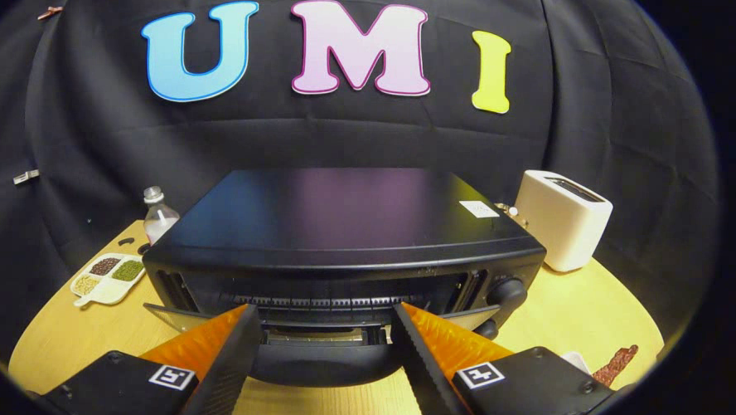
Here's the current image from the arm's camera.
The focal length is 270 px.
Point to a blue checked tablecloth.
not in the image
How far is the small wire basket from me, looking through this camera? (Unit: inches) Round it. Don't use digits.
small wire basket not found
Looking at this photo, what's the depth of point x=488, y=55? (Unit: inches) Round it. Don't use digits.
twenty-five inches
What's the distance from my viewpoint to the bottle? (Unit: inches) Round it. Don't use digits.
eleven inches
